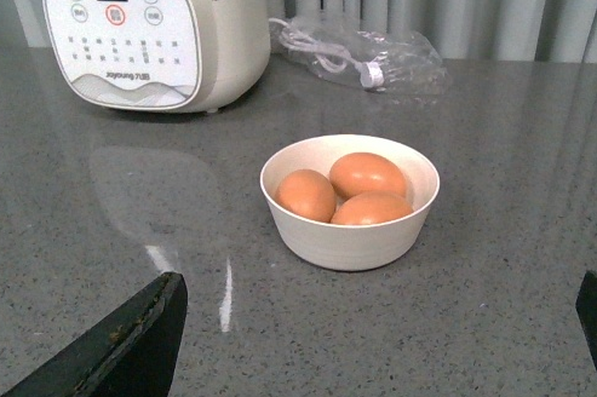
(1) Of the white bowl at (351, 243) and the top egg at (368, 173), which do my fingertips lie closer to?
Solution: My pick is the white bowl.
